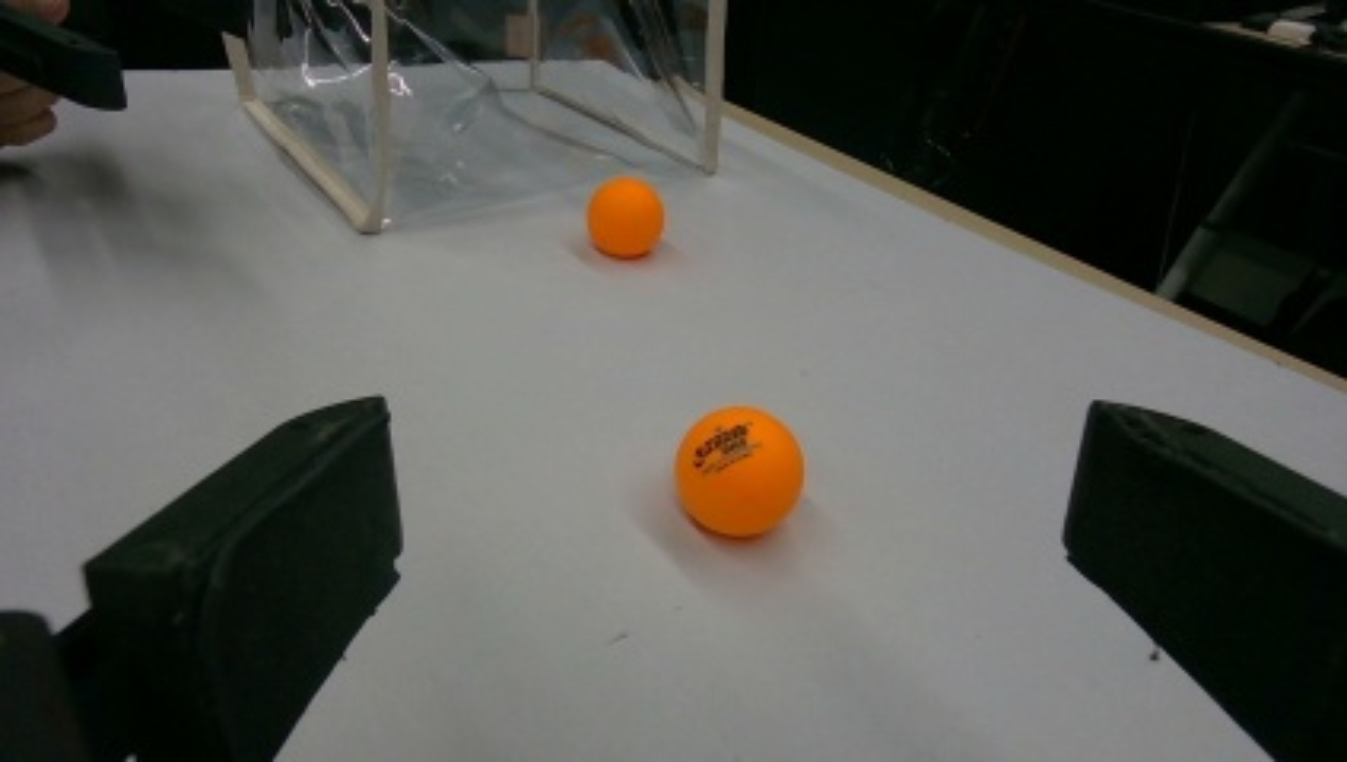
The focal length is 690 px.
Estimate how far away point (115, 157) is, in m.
0.364
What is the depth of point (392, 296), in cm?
30.0
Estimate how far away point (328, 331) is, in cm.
27.2
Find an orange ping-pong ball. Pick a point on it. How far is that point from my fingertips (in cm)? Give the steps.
Where the fingertips would meet: pixel (726, 420), depth ≈ 11.2 cm
Orange ping-pong ball: pixel (741, 455), depth ≈ 19.8 cm
Forward = object depth - fingertip depth = 19.8 - 11.2 = 8.6 cm
Right of the fingertips ≈ 1.1 cm
Down from the fingertips ≈ 1.5 cm
Total distance = √(forward² + right² + down²) = √(8.6² + 1.1² + 1.5²) = 8.8 cm
